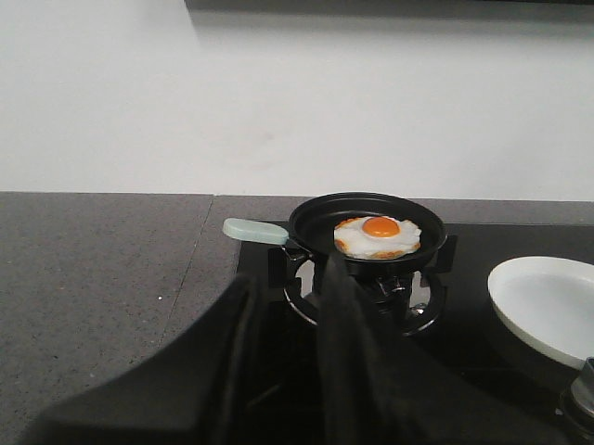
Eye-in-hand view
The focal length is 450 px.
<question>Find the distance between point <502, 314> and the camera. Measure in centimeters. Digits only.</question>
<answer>46.4</answer>
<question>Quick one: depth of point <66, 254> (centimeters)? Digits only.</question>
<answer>59.2</answer>
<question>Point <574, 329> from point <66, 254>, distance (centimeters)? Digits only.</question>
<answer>60.0</answer>
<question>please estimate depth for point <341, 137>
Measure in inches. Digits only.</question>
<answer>28.9</answer>
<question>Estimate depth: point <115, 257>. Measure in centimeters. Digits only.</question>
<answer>58.8</answer>
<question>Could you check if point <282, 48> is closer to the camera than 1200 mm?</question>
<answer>yes</answer>
